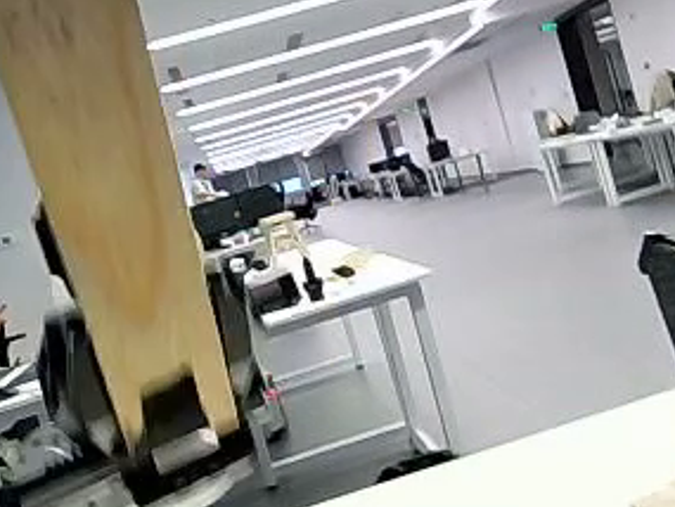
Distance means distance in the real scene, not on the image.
**Q: distance between the spot at pixel (114,117) and the spot at pixel (98,484)? Roughly is fine. Spell it out.**
Nineteen centimetres

**From the camera's point of view, is the spot at pixel (463,472) or the spot at pixel (657,240) farther away?**
The spot at pixel (463,472)

**the depth at the spot at pixel (503,505)? Roughly is fine. Spell it out.**
Sixty-nine centimetres

**Work out whether the spot at pixel (98,484) or the spot at pixel (650,456) is the more distant one.**
The spot at pixel (650,456)

**Which sits closer to the camera, the spot at pixel (207,482) or the spot at pixel (114,117), in this frame?**
The spot at pixel (114,117)

